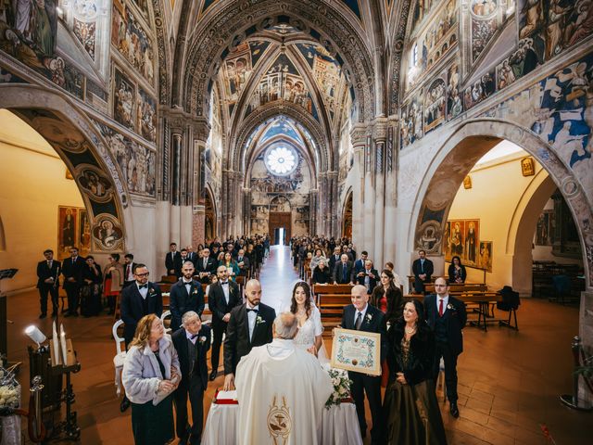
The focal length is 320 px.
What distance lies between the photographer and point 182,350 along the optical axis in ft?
10.2

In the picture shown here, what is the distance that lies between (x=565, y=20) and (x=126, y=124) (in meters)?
9.69

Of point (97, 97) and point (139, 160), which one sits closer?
point (97, 97)

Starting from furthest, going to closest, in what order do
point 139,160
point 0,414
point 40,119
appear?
point 139,160 > point 40,119 > point 0,414

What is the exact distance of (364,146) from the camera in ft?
43.8

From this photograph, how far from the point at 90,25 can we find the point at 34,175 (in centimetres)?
691

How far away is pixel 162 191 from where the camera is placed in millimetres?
11523

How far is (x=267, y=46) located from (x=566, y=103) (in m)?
19.4

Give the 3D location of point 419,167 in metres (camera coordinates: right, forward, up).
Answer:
(3.77, 9.84, 1.69)

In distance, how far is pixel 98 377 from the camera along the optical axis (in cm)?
478

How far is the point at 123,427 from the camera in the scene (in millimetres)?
3643

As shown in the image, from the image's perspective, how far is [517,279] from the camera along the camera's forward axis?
452 inches

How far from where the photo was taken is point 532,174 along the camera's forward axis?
35.3 ft

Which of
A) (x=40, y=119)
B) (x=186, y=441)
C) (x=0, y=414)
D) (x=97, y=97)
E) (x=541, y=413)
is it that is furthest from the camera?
(x=97, y=97)

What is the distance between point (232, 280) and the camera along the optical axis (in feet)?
17.2

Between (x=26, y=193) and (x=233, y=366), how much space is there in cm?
1187

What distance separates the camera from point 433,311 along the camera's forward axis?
4.28 m

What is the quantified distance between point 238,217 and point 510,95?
28.4 meters

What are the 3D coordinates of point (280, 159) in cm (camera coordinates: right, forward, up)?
(-196, 3884, 757)

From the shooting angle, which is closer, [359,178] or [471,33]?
[471,33]

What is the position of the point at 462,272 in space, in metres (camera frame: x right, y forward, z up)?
(4.70, 9.07, -1.40)

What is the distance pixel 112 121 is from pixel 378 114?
29.1ft
